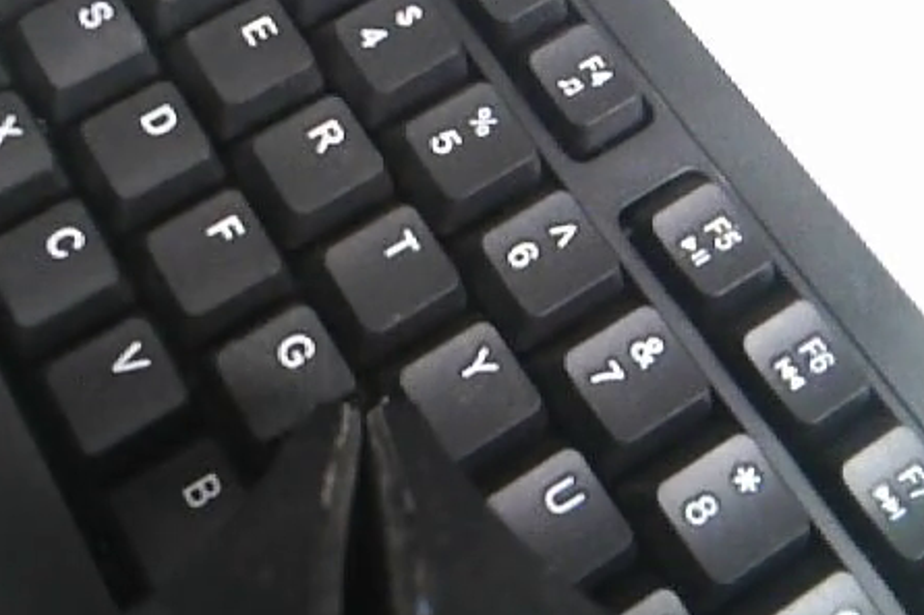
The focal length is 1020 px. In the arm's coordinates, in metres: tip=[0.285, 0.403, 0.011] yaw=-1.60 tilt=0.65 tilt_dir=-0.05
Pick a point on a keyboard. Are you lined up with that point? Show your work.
Keyboard: pixel (146, 125)
Going straight down, the gripper lands at: (360, 530)
Offset right in the picture ≈ -0.030 m
Offset up in the picture ≈ 0.053 m
Picture right, in the arm's axes = (cos(yaw), sin(yaw)) = (cos(-1.60), sin(-1.60)) = (-0.029, -1.000)
Picture up, in the arm's axes = (-sin(yaw), cos(yaw)) = (1.000, -0.029)
Move = offset right · picture right + offset up · picture up = -0.030 · (-0.029, -1.000) + 0.053 · (1.000, -0.029) = (0.054, 0.028) m
Goal = tip + move = (0.285, 0.403) + (0.054, 0.028) = (0.339, 0.431) m
Distance to move = √(0.054² + 0.028²) = 0.061 m
Lined up (within 0.02 m)? 0.061 ≥ 0.02, so no
